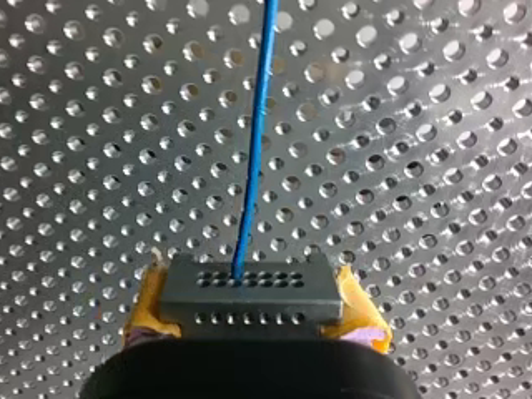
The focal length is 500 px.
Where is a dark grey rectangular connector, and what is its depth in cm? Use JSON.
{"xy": [276, 303], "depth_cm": 11.3}
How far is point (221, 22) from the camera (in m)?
0.237
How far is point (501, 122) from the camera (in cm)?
24.4
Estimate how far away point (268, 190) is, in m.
0.276
